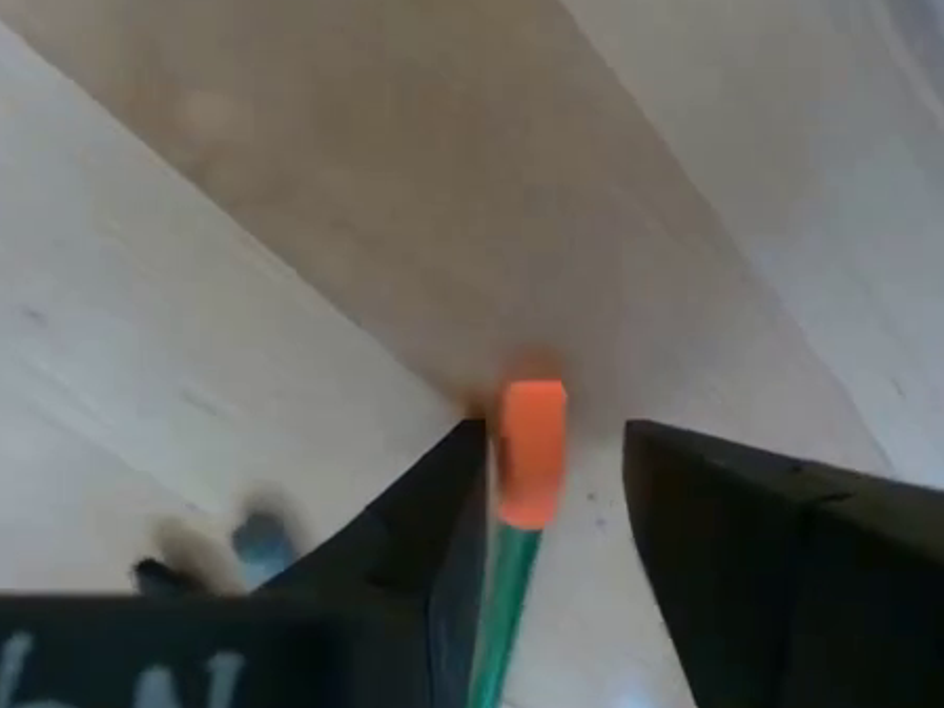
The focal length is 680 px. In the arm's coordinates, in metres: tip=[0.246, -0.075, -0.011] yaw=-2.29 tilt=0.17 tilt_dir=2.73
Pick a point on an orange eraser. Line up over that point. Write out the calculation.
Orange eraser: pixel (535, 398)
Spot straight below the gripper: (548, 455)
Offset right in the picture: about -0.002 m
Offset up in the picture: about 0.009 m
Picture right, in the arm's axes = (cos(yaw), sin(yaw)) = (cos(-2.29), sin(-2.29)) = (-0.659, -0.752)
Picture up, in the arm's axes = (-sin(yaw), cos(yaw)) = (0.752, -0.659)
Move = offset right * picture right + offset up * picture up = -0.002 * (-0.659, -0.752) + 0.009 * (0.752, -0.659) = (0.008, -0.004) m
New position = tip + move = (0.246, -0.075) + (0.008, -0.004) = (0.254, -0.079) m
Length of the move = sqrt(0.008^2 + (-0.004)^2) = 0.009 m
Lined up already (within 0.02 m)? 0.009 < 0.02, so yes
